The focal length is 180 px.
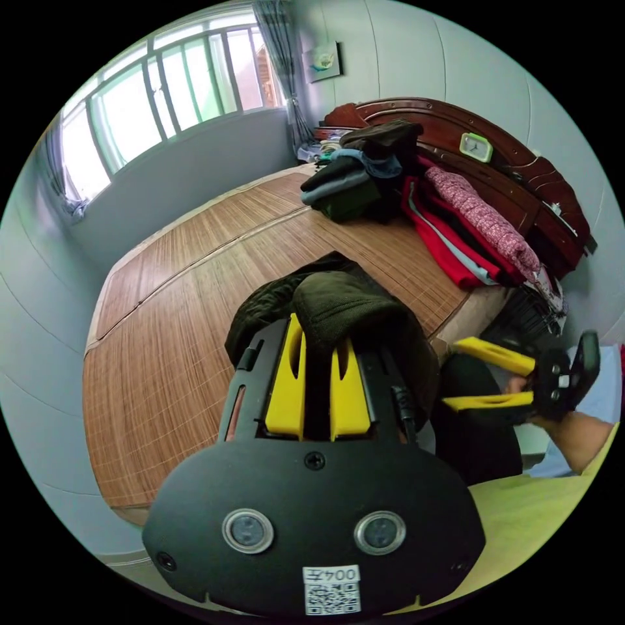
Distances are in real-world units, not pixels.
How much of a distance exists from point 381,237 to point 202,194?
1.85 metres

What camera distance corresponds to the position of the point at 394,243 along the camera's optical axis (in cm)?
61.5

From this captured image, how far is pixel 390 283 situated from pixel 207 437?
63.5cm

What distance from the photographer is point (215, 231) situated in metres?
0.79

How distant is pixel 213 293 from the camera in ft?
1.83

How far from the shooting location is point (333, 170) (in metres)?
0.61

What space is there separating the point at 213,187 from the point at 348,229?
1.70 metres

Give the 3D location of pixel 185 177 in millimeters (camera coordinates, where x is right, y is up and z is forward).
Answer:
(-1240, 1355, 1180)

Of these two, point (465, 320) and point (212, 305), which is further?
point (212, 305)

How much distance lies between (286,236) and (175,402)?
0.69m

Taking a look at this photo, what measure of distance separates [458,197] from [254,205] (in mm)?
986

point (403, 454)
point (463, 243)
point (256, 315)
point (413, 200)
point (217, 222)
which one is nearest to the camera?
point (403, 454)

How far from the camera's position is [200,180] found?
129.1 cm

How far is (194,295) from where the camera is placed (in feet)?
1.85

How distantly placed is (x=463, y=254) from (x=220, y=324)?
815 millimetres

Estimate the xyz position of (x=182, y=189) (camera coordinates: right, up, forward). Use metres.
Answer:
(-1.282, 1.253, 1.233)

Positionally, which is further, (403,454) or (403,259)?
(403,259)

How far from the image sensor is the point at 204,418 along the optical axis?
352 mm

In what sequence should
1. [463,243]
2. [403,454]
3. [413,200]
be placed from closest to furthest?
1. [403,454]
2. [463,243]
3. [413,200]

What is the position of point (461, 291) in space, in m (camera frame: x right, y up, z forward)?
(0.466, 0.082, 0.465)

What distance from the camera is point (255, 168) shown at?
151.0 centimetres

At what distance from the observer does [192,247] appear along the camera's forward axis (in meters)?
0.74

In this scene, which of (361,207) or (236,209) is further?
(236,209)
